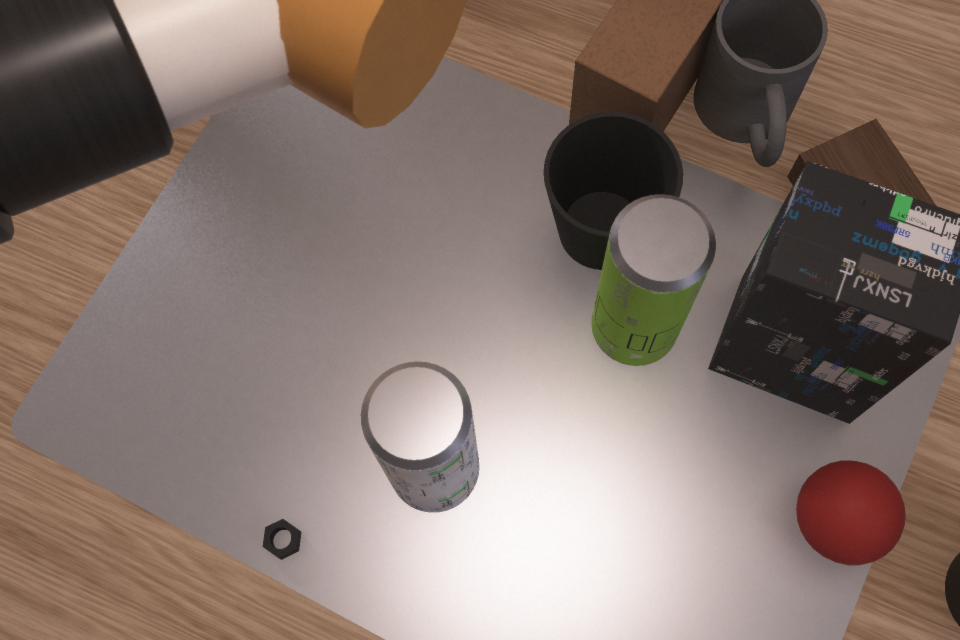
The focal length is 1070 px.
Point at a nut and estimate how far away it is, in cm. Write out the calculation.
Location: (274, 531)
Edge pixels: (265, 527), (298, 551)
Apparent size = √((298 - 265)² + (551 - 527)²) = 41 px
Real size ≈ 2.4 cm
Distance = focal length · real size / apparent size = 1070 · 2.4 / 41 = 62.6 cm
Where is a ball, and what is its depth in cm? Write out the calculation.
Location: (850, 512)
Edge pixels: (796, 513), (904, 513)
Apparent size = 904 - 796 = 108 px
Real size ≈ 5.5 cm
Distance = focal length · real size / apparent size = 1070 · 5.5 / 108 = 54.5 cm
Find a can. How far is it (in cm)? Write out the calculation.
Location: (422, 435)
Edge pixels: (369, 444), (474, 429)
Apparent size = √((474 - 369)² + (444 - 429)²) = 106 px
Real size ≈ 5.0 cm
Distance = focal length · real size / apparent size = 1070 · 5.0 / 106 = 50.5 cm
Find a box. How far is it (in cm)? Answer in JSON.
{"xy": [843, 295], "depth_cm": 49.4}
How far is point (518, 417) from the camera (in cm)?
63.9
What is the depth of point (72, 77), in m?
0.324
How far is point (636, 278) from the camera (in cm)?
52.5
